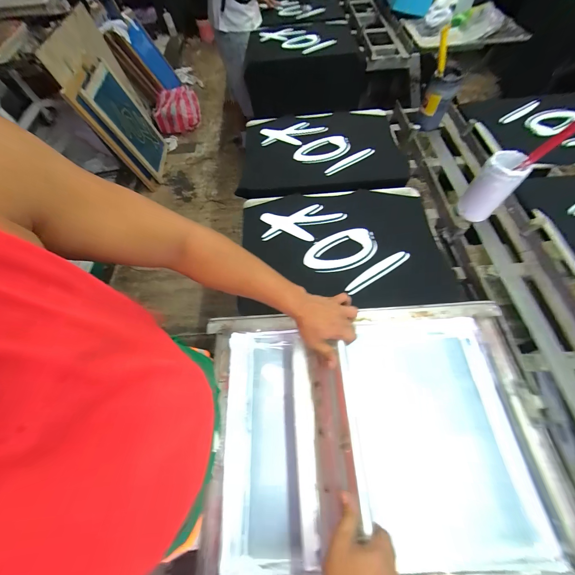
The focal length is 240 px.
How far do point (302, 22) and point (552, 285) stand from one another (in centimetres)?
190.3

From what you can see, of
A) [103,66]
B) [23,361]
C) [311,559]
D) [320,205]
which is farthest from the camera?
[103,66]

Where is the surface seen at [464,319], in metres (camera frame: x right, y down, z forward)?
(0.409, 0.075, 0.566)

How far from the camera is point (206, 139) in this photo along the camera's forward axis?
2406 millimetres

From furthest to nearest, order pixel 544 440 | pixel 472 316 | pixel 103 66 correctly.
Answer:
pixel 103 66 > pixel 472 316 > pixel 544 440

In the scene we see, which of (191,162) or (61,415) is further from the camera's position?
(191,162)

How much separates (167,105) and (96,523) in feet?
9.159

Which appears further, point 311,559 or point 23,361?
point 311,559

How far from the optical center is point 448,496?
444 millimetres

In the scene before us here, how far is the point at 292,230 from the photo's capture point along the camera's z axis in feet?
2.421

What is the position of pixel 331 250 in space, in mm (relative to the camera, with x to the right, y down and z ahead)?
(126, -107, 701)

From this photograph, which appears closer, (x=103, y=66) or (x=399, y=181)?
(x=399, y=181)

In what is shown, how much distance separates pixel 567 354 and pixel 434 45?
1.546 m

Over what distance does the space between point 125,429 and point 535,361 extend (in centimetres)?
79.0

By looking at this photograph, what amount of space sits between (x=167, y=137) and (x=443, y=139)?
2299 millimetres

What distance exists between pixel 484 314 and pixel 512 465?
0.293 metres

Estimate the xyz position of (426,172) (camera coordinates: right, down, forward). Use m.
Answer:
(0.463, -0.385, 0.817)

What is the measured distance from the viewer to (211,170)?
2081 millimetres

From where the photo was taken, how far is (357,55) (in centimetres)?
127.4

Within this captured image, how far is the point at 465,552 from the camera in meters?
0.396

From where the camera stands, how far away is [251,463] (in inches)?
18.94

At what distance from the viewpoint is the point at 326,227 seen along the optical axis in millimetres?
744

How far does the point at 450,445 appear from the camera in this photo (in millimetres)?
485
